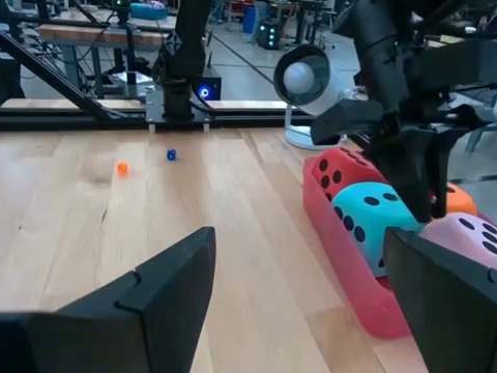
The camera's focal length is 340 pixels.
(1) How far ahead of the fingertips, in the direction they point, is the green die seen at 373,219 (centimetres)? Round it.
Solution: 21
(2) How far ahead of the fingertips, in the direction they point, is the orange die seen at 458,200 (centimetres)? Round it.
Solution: 26
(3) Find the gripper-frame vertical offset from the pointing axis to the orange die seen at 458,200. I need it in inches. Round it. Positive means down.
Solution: 4
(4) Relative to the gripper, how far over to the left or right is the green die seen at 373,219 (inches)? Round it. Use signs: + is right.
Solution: 4
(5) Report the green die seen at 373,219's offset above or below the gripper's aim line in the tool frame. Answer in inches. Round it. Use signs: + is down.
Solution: 4
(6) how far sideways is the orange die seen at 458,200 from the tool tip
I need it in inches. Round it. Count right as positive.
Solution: 8
